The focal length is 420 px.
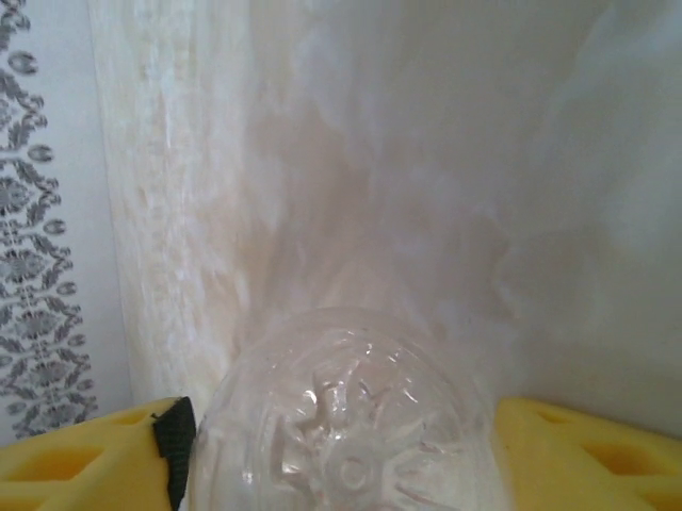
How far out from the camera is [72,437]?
0.236 ft

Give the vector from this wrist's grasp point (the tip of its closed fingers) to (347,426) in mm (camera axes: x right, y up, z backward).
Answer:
(1, -10, -22)

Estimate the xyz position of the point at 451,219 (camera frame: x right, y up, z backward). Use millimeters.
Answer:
(25, 9, -96)

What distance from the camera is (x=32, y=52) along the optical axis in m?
0.26

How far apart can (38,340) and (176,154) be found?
265 mm

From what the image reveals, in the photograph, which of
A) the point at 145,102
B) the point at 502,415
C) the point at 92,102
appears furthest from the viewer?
the point at 92,102

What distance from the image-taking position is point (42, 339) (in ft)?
1.19

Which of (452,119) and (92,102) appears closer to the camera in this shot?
(452,119)

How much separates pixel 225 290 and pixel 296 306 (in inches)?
2.40

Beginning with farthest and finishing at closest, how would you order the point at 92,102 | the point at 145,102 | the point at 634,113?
the point at 92,102
the point at 145,102
the point at 634,113

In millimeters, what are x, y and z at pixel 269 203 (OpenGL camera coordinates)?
(-27, 21, -154)

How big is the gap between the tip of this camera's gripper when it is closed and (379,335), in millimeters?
31

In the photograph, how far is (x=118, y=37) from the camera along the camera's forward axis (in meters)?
0.24

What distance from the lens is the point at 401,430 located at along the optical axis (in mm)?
111

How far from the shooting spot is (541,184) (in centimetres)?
7.9

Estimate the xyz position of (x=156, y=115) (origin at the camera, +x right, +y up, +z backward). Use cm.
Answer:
(-9.8, 7.7, -22.1)

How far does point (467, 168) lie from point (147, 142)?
0.688 ft

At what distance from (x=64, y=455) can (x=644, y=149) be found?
10.8 centimetres

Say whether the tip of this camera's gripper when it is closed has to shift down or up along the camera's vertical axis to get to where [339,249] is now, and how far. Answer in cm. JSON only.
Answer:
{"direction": "up", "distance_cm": 3.9}

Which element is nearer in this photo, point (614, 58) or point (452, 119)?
point (614, 58)

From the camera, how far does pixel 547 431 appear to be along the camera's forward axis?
73 millimetres

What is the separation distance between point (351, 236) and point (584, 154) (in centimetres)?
6.6

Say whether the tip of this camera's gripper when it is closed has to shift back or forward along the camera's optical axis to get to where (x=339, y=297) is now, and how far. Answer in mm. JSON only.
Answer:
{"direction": "forward", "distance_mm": 41}

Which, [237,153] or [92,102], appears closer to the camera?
[237,153]

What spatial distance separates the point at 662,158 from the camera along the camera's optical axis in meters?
0.06

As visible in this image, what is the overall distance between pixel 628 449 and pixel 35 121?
356mm

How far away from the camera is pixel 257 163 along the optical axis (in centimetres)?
15.5
